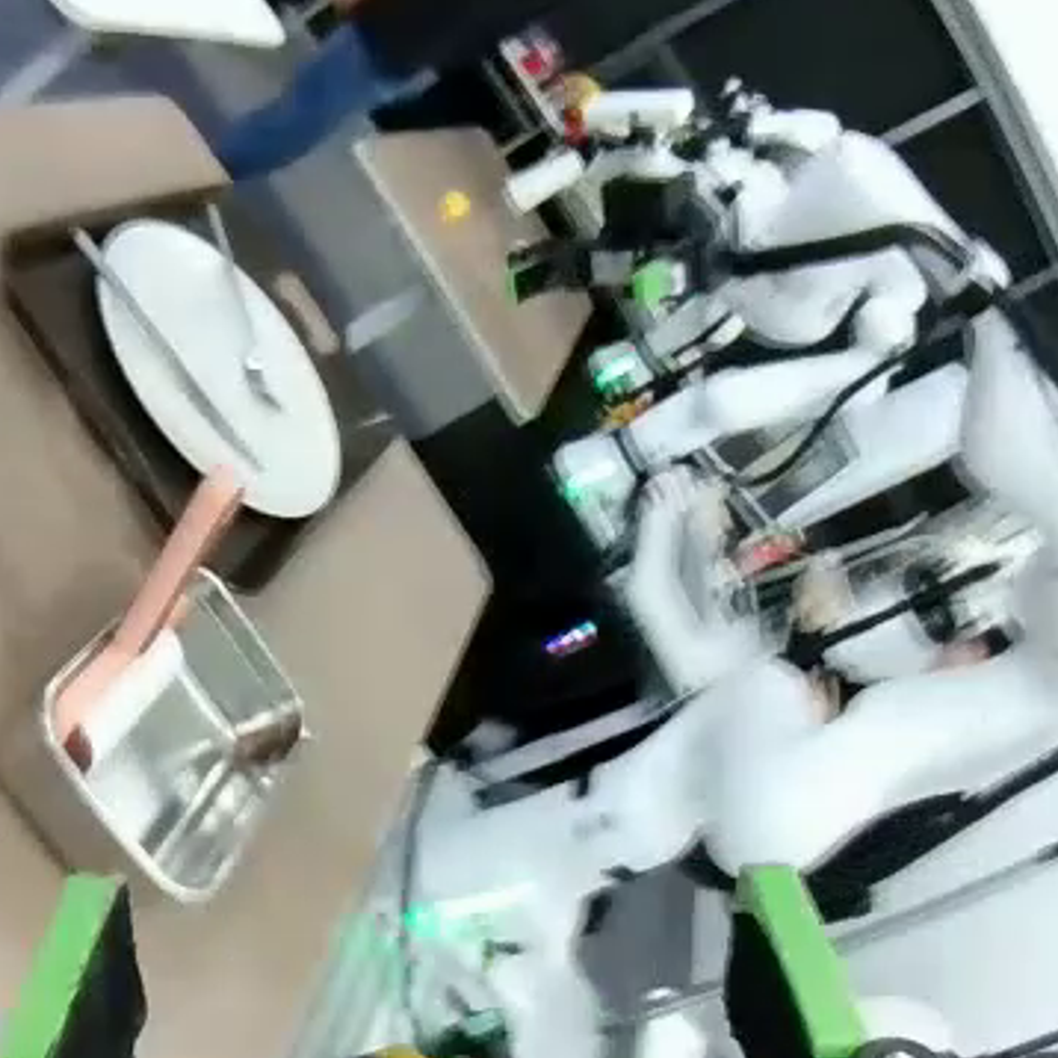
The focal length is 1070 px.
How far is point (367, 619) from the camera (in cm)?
85.1
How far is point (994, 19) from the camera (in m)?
3.424
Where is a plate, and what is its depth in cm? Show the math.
Pixel: (169, 270)
Edge pixels: (116, 232), (320, 504)
Size in the image = sqrt((320 - 116)^2 + (504 - 232)^2) = 340 px
True size: about 25.6 cm
Distance = focal length * true size / size in the image = 1070 * 25.6 / 340 = 80.6 cm
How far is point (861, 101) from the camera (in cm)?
393.9
